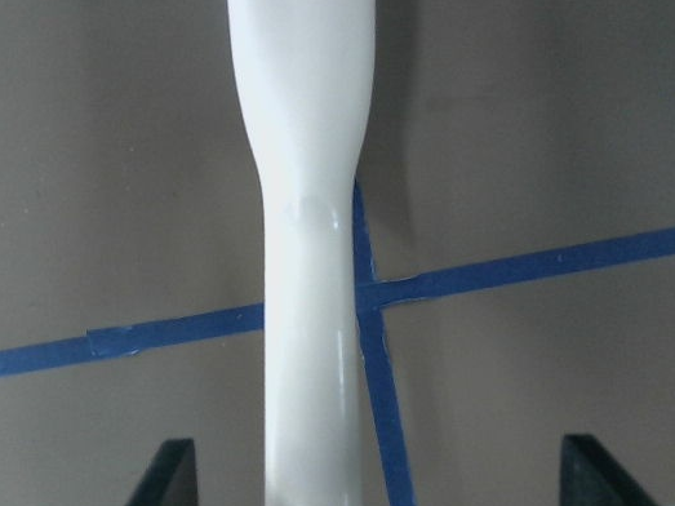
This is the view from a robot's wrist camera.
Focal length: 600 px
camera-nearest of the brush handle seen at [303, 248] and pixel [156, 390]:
The brush handle seen at [303, 248]
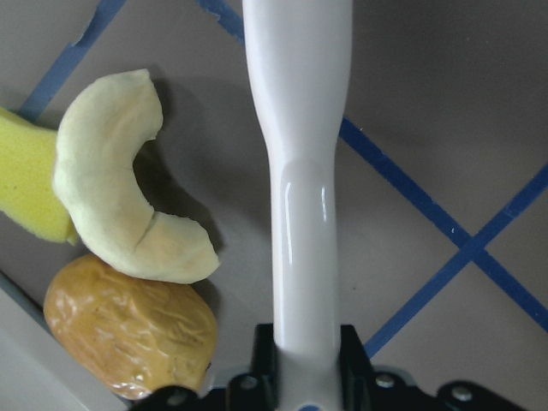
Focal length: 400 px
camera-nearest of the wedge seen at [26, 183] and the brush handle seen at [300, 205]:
The brush handle
